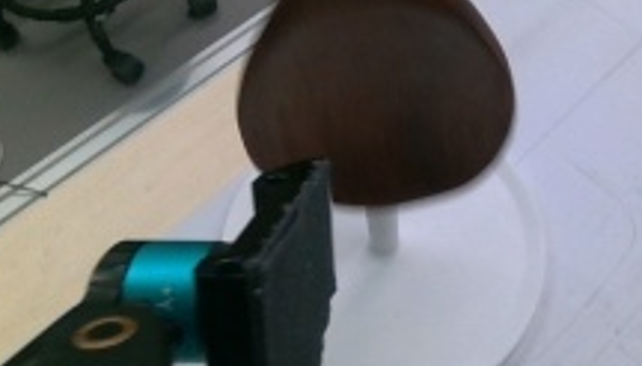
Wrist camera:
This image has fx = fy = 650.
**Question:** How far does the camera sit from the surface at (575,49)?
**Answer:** 19.0 in

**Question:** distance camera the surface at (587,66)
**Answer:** 18.6 in

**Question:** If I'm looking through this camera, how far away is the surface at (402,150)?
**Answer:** 6.9 in

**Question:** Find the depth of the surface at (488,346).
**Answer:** 14.9 in

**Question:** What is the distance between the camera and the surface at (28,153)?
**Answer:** 51.1 in

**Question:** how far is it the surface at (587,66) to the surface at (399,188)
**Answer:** 14.0 in

